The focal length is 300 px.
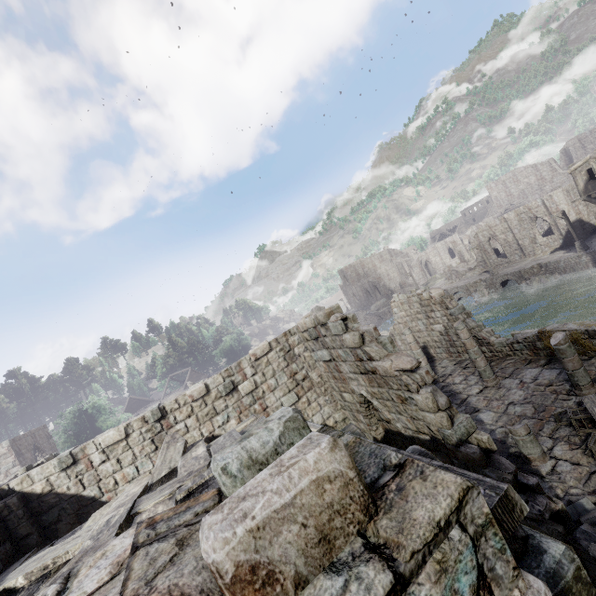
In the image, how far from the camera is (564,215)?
30.8 meters

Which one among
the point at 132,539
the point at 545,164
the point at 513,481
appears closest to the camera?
the point at 132,539

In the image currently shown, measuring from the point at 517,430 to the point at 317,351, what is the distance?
6.55 metres

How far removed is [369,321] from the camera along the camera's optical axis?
69062mm

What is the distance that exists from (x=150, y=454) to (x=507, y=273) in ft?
141

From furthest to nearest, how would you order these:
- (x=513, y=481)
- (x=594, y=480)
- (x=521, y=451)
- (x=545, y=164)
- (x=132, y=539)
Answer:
(x=545, y=164) > (x=521, y=451) > (x=594, y=480) > (x=513, y=481) > (x=132, y=539)

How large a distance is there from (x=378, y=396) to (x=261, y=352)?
4.50 meters

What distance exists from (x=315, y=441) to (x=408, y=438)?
7.98 m

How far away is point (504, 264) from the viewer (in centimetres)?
4253

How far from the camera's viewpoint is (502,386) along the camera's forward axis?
13578 millimetres

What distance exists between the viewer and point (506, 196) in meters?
58.3

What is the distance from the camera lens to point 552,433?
978cm

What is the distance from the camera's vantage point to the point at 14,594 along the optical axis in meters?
4.63

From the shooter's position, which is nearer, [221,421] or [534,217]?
[221,421]

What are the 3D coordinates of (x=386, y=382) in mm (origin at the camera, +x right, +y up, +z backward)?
(2329, -2230, -7887)

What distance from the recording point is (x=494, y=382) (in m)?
13.9

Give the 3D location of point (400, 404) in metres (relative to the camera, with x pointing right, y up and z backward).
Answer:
(2.67, -2.77, -7.73)

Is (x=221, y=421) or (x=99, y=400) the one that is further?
(x=99, y=400)

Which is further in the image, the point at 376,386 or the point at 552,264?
the point at 552,264

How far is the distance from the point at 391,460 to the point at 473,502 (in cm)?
43

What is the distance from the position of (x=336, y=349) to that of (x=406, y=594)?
8551 mm

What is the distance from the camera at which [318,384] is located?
11211mm

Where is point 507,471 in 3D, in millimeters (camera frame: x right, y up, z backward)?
(4291, -3549, -6090)
